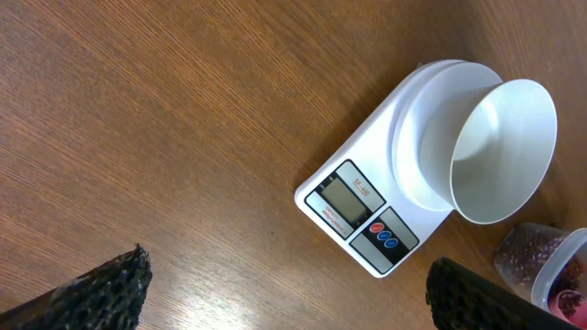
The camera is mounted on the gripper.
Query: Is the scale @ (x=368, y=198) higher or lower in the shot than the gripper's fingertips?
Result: Higher.
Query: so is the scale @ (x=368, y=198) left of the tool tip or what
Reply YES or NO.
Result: NO.
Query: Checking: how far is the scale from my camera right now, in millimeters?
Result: 282mm.
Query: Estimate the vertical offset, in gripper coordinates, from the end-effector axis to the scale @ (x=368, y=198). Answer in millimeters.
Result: 80mm down.
